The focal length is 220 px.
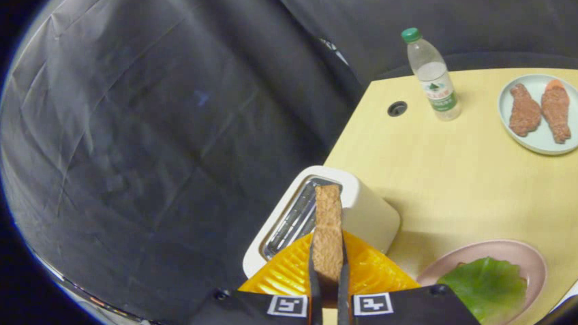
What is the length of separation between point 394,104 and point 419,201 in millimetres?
319

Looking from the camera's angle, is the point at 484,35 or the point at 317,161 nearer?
the point at 484,35

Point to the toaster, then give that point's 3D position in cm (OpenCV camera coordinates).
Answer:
(359, 211), at (8.0, 6.7, 24.7)

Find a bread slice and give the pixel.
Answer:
[328,228]

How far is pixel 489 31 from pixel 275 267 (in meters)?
0.610

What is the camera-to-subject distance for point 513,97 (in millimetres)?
238

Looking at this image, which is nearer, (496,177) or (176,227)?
(496,177)

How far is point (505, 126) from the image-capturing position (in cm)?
23.3

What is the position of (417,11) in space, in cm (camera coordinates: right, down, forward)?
(28.2, -41.0, 34.1)

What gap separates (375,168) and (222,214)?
1.581 ft

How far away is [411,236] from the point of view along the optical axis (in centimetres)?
30.6

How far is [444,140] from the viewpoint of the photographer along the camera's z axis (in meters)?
0.349

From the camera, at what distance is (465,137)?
1.031ft

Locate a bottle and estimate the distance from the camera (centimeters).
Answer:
[434,75], 29.2 centimeters

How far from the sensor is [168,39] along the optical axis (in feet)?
1.613

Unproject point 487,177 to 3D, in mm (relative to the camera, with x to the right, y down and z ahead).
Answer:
(306, 35, 246)

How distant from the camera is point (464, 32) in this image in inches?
12.15

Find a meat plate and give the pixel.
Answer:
(543, 114)

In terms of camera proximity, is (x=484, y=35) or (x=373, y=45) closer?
(x=484, y=35)

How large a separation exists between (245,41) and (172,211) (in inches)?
24.52

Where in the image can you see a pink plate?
[523,252]

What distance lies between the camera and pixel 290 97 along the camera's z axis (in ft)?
2.279
